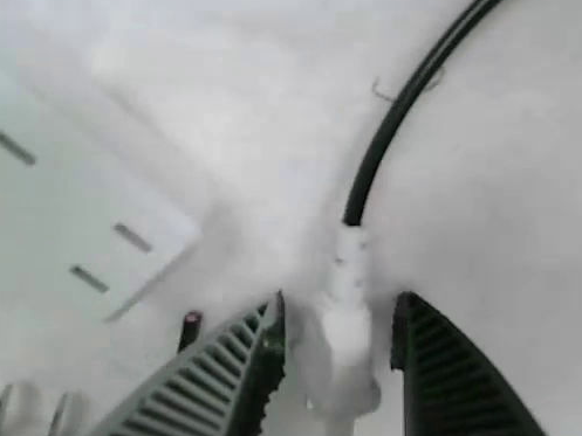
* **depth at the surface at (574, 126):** 10.5 cm.
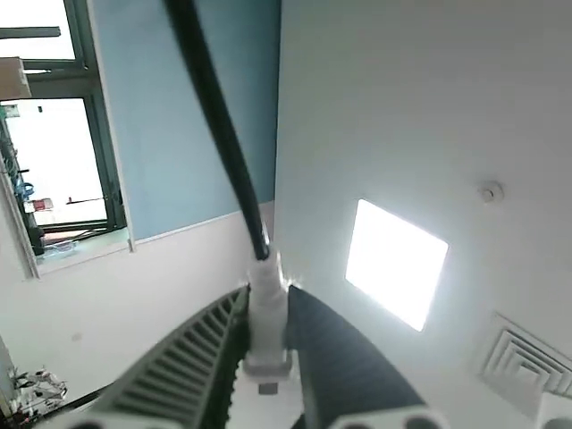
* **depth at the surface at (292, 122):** 237.7 cm.
